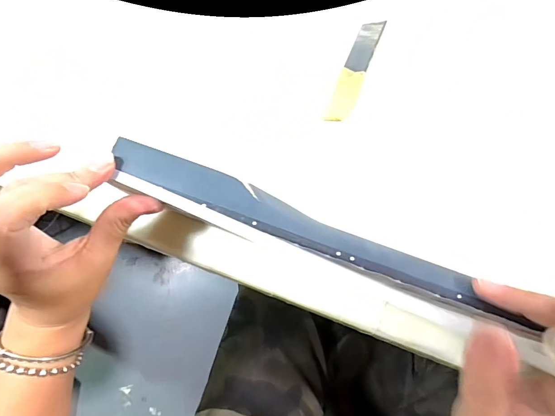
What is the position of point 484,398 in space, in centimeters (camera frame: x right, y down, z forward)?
(8.6, 7.9, 14.2)

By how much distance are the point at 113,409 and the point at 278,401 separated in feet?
2.402

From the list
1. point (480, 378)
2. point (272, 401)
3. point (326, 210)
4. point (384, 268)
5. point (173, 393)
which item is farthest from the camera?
point (173, 393)

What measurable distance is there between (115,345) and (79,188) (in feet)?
2.968

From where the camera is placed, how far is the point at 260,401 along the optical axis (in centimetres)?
39.3

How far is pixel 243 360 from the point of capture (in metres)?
0.420

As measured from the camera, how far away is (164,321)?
0.939 meters

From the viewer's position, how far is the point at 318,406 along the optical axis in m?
0.423

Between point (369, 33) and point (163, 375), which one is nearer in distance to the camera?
point (369, 33)

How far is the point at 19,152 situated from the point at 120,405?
0.954 m

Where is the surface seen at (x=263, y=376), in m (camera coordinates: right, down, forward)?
(-0.016, 0.200, 0.406)

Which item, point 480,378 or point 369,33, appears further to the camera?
point 369,33

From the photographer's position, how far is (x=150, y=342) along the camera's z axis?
3.041 feet

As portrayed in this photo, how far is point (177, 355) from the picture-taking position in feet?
3.036

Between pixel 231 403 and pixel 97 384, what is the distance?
717 millimetres

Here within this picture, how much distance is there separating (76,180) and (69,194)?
0.054ft

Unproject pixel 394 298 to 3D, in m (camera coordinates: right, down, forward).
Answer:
(0.081, 0.063, 0.237)

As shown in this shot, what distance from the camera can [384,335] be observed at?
0.774 feet

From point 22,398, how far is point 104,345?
0.811m

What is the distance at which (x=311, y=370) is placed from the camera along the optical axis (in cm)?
43.9

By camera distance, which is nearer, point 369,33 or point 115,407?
point 369,33

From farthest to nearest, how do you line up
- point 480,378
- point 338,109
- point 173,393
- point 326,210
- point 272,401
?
1. point 173,393
2. point 326,210
3. point 272,401
4. point 338,109
5. point 480,378

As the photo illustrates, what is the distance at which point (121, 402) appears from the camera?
2.958ft
